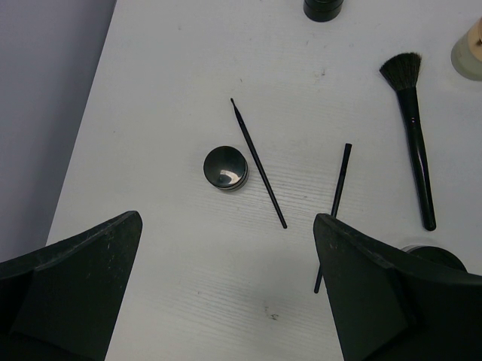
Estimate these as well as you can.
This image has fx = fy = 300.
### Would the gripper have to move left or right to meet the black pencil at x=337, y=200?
right

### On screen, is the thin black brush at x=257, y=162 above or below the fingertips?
above

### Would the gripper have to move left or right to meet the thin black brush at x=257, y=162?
right

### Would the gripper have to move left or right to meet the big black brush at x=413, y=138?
right

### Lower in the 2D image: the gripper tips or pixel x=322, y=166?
the gripper tips

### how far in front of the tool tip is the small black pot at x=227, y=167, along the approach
12.6 centimeters

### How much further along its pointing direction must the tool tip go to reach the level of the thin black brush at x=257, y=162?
14.8 centimeters

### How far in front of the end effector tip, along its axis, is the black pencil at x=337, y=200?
10.4 centimeters

